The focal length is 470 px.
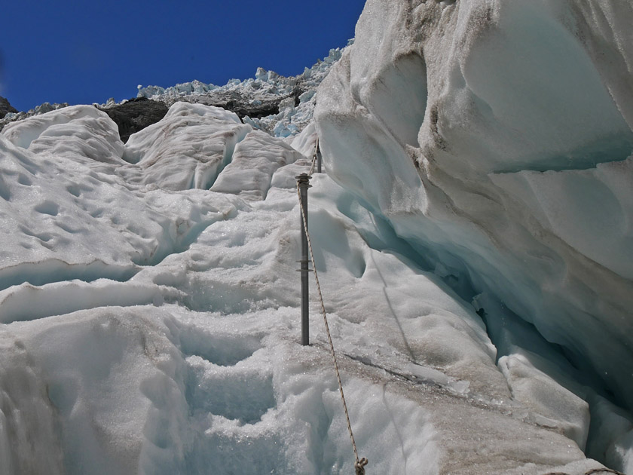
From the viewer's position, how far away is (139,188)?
6113 millimetres

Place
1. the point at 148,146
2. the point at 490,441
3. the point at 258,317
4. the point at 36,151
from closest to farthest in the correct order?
1. the point at 490,441
2. the point at 258,317
3. the point at 36,151
4. the point at 148,146

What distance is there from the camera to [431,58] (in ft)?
11.2

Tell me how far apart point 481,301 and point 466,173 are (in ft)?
5.13

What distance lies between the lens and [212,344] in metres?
3.07

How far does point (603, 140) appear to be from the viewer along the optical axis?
2.68 meters

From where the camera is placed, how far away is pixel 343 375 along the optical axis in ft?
9.03

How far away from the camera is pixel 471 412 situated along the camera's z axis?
2615 millimetres

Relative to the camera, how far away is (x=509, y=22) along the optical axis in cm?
249

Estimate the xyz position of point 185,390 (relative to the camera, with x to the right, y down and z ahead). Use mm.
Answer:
(-735, 857, 2643)

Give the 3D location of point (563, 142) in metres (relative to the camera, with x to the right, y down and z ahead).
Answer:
(1.45, -0.56, 2.78)

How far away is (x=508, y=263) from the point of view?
12.6ft

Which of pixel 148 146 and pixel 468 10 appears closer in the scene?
pixel 468 10

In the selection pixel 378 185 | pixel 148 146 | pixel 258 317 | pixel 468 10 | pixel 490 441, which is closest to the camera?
pixel 490 441

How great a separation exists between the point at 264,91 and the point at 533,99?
76.8 feet

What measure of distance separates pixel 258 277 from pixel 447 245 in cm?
190

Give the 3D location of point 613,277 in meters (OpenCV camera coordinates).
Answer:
(2.00, 0.27, 3.19)

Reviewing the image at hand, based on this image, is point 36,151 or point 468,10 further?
point 36,151

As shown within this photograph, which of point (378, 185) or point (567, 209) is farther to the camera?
point (378, 185)

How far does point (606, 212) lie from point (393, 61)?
1.93 metres

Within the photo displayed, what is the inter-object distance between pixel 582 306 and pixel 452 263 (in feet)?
5.14

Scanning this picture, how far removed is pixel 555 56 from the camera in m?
2.49

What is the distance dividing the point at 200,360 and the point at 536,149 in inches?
95.5
